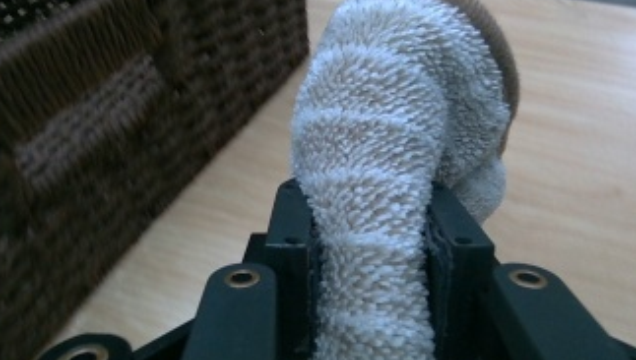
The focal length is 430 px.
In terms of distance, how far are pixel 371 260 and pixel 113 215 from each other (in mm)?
178

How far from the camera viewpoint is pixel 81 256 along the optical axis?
0.207 metres

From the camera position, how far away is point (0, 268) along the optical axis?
17.1 centimetres

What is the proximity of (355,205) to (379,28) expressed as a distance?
0.036 m

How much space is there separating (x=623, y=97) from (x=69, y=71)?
0.340m

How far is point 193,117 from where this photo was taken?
25.1cm

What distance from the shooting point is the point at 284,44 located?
0.316 metres

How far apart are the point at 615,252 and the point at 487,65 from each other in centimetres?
18.5

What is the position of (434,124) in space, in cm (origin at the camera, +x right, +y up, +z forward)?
(2.3, 1.1, 8.6)

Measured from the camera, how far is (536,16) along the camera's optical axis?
1.245ft

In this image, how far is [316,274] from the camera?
0.080 metres

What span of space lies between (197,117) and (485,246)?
0.212 meters

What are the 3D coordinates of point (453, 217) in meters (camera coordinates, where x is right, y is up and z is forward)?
(0.026, -0.007, 0.081)

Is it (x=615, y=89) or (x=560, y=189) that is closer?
(x=560, y=189)

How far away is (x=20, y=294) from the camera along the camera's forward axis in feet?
0.599

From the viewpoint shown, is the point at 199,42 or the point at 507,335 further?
the point at 199,42

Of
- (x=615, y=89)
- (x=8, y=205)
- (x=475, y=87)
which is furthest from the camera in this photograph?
(x=615, y=89)

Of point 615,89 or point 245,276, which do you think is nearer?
point 245,276

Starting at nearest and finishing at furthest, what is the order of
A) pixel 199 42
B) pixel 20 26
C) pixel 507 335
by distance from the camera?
pixel 507 335, pixel 199 42, pixel 20 26

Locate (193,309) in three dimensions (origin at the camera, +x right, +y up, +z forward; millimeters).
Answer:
(-60, -63, 209)

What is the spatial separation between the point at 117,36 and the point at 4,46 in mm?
45

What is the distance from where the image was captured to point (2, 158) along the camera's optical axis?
159mm

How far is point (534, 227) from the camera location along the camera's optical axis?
0.229 metres
